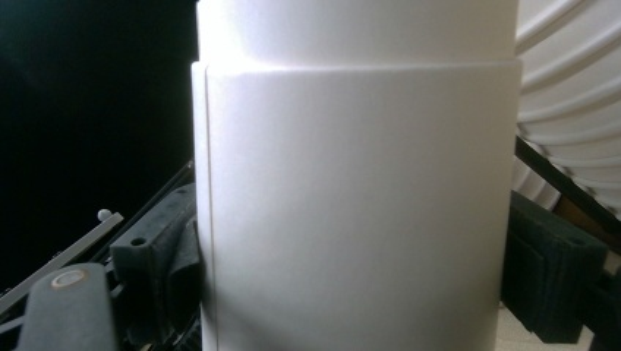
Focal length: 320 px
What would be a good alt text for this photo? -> A close-up of a smooth white object between dark gripper jaws, with pale ridges in the background.
i need the depth for the point at (352, 182)
(in m) A rough figure will do. Digits only. -> 0.06
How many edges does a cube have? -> Twelve edges
Which would the camera see as farther away: the surface at (161, 170) or the surface at (355, 29)? -> surface at (161, 170)
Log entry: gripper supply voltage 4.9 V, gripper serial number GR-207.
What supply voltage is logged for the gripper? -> The gripper's logged supply voltage is 4.9 V.
How far is the surface at (438, 331) from where the picture was taken (m)? A rough figure will do. Digits only. -> 0.06
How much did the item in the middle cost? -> I can't tell its price from a photo.
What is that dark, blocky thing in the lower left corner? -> Part of the gripper
